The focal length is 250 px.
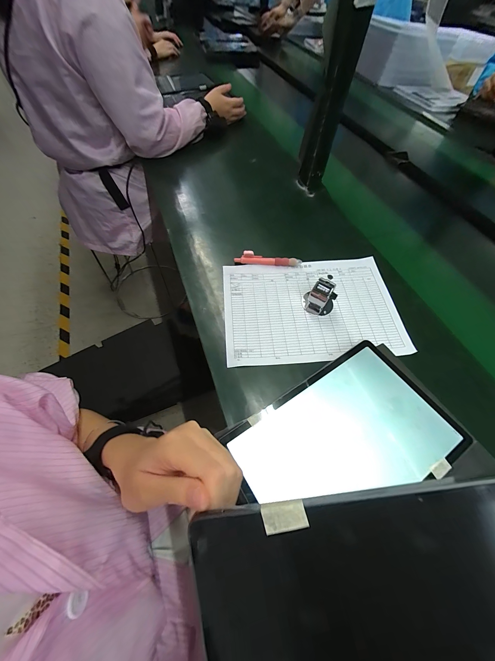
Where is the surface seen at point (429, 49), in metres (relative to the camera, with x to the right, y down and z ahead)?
(0.842, -1.297, 1.150)

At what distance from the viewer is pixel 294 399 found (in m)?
0.317

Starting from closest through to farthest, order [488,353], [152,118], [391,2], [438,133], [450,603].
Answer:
[450,603] < [152,118] < [488,353] < [438,133] < [391,2]

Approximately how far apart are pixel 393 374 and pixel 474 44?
95.30 inches

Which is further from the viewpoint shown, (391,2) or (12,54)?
(391,2)

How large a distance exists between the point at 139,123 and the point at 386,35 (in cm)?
127.6

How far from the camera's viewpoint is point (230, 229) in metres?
0.533

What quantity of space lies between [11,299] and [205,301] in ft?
5.828

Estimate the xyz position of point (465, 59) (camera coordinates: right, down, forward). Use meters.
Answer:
(1.360, -1.686, 1.550)

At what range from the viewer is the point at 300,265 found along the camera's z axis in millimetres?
481

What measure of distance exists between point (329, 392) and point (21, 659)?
12.43 inches

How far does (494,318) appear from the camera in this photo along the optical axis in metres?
1.001

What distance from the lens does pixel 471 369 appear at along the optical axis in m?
0.366

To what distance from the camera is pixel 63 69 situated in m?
0.609

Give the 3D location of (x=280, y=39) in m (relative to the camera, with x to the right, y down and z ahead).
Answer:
(0.218, -1.896, 1.627)

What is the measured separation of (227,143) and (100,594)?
99.6cm

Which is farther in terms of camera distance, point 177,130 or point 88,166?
point 88,166

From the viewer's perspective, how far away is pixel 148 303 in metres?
1.370

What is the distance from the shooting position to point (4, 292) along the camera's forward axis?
158.3cm

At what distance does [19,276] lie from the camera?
5.404 feet

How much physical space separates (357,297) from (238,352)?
0.240m

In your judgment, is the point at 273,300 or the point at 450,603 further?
the point at 273,300

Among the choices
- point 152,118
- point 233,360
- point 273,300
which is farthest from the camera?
point 152,118
